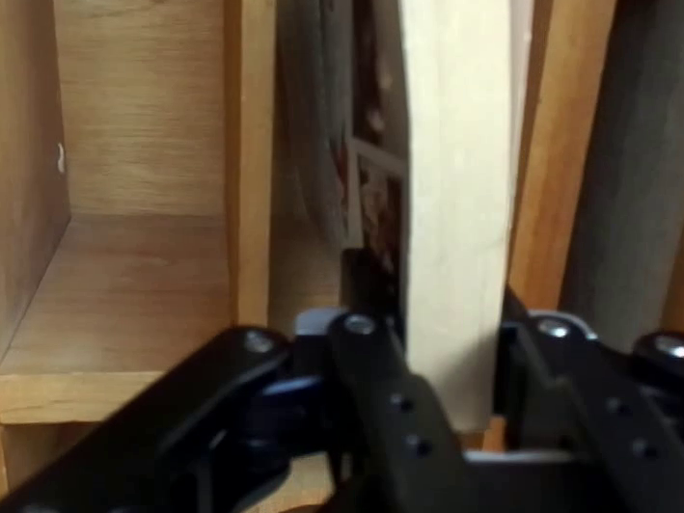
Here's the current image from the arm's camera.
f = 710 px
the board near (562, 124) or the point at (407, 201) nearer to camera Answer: The point at (407, 201).
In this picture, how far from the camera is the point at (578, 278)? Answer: 26.9 centimeters.
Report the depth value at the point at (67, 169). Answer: 31.4 centimeters.
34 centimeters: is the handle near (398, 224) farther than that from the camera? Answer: Can't see any handle.
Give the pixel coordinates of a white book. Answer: (456, 115)
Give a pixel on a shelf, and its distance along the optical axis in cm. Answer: (254, 94), 19.1 centimeters
